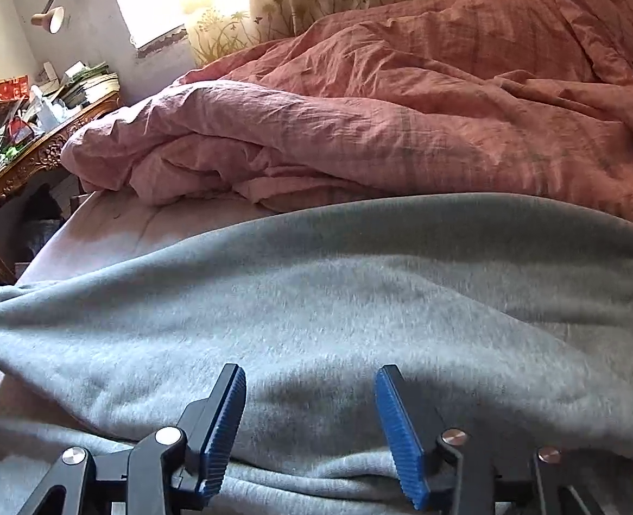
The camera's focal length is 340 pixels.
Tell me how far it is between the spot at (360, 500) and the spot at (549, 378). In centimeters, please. approximately 10 cm
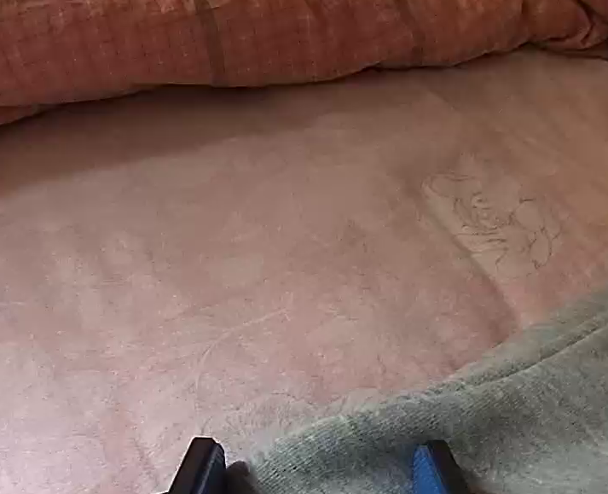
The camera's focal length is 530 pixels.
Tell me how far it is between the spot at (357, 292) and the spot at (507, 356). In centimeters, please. approximately 7 cm
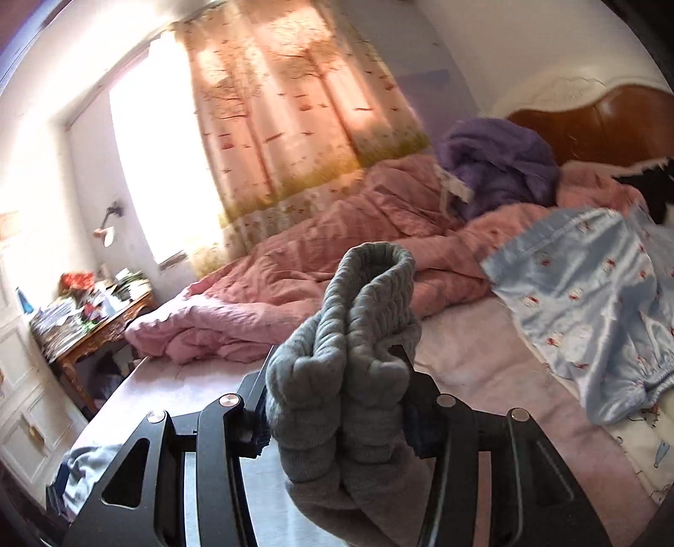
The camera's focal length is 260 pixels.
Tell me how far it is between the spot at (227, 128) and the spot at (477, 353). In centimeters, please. approximately 154 cm
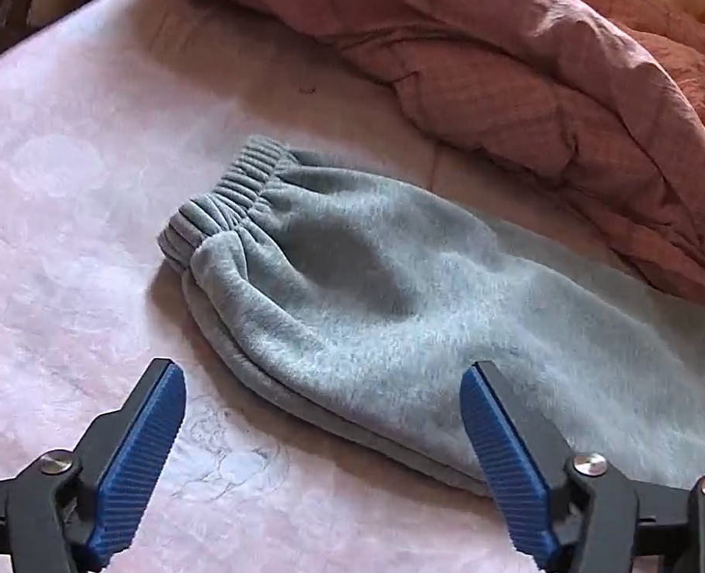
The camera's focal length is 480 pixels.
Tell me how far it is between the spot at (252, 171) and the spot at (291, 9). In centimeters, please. approximately 23 cm
